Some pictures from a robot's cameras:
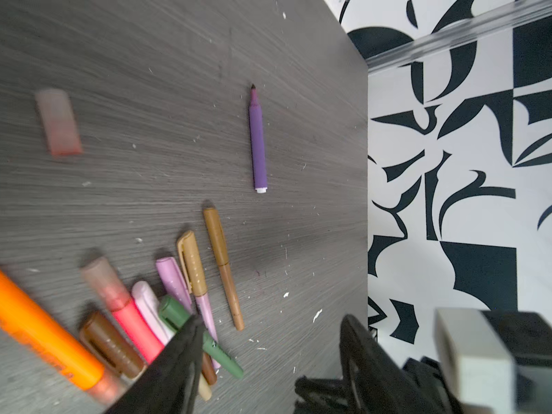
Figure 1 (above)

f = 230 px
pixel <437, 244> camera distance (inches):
23.8
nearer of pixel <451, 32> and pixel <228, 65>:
pixel <228, 65>
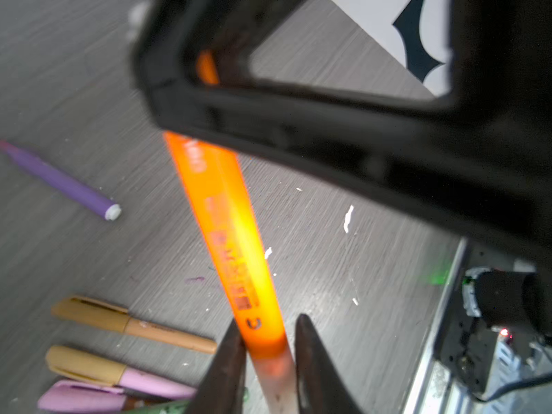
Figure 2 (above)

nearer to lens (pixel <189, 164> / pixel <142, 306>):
pixel <189, 164>
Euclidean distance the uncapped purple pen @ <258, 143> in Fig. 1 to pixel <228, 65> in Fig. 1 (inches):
3.5
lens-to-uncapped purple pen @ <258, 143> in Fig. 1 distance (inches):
10.9
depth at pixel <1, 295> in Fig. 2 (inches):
7.4
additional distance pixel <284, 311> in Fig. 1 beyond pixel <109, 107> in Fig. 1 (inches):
7.0
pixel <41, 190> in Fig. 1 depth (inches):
5.5
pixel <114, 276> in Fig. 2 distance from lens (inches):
8.3
